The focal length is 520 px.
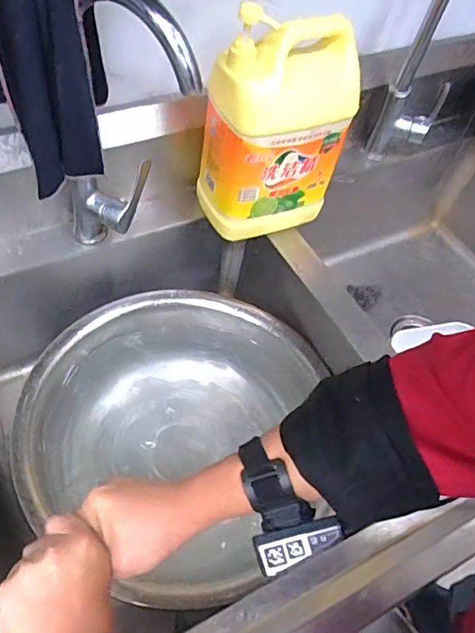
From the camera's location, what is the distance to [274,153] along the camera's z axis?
70.5 centimetres

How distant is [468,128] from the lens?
110.4cm

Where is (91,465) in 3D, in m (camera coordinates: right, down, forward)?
(-0.218, 0.222, 0.751)

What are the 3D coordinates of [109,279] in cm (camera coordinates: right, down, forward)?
(-21.8, -6.3, 86.5)

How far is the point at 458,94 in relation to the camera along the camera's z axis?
1104 mm

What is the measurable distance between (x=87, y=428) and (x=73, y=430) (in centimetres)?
2.3

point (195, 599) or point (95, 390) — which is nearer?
point (195, 599)

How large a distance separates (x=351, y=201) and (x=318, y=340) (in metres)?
0.440

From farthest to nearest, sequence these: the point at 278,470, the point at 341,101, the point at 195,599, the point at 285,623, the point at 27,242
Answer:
1. the point at 27,242
2. the point at 341,101
3. the point at 195,599
4. the point at 285,623
5. the point at 278,470

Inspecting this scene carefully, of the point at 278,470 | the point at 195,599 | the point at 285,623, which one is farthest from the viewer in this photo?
the point at 195,599

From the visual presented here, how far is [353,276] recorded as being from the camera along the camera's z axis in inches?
45.73

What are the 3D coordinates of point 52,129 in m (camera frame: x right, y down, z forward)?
(-0.220, -0.221, 0.605)

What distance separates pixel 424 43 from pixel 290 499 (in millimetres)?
874

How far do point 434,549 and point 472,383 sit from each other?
311mm

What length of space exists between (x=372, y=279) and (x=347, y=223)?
139 millimetres

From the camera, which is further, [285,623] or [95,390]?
[95,390]

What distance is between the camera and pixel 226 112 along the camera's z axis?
0.673 meters

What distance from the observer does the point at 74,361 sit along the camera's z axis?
31.45 inches

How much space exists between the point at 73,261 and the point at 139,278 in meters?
0.139

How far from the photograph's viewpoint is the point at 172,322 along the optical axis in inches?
34.88

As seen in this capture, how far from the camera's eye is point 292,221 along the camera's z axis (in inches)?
33.10

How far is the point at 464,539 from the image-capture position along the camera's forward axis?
56.1 centimetres

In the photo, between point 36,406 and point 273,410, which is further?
point 273,410
